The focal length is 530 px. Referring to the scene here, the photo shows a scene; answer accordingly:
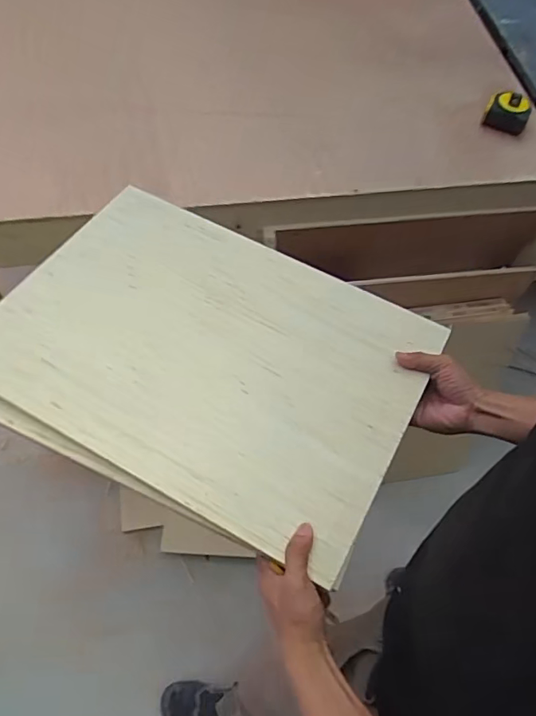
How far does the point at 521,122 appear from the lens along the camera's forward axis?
980mm

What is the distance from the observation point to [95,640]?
132.3cm

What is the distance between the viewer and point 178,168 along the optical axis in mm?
1085

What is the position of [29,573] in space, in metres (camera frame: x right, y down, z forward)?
(-0.596, 0.539, 1.330)

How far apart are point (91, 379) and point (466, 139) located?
83.6 cm

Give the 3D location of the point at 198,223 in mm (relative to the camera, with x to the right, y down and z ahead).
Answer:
(-103, -199, 796)

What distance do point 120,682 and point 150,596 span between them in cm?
20.5

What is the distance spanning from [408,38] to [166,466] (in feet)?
3.466

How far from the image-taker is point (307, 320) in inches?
28.09

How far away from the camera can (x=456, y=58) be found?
1.177 meters

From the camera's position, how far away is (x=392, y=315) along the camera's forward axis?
0.727 metres

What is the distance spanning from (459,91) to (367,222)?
0.502m

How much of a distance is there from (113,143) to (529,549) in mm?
987

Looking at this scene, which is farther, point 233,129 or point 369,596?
point 369,596

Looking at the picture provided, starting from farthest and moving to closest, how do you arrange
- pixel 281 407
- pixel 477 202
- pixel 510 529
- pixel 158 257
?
pixel 477 202 → pixel 158 257 → pixel 281 407 → pixel 510 529

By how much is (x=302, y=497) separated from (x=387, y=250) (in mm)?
592

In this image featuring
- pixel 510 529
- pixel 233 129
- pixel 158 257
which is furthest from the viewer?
pixel 233 129

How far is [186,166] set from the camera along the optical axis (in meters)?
1.092

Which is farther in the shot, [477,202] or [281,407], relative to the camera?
[477,202]

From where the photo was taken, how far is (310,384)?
666mm

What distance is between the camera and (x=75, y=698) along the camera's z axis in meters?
1.271

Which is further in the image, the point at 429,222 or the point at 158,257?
the point at 429,222

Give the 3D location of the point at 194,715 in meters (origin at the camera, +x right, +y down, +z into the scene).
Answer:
(-0.159, 0.775, 1.142)
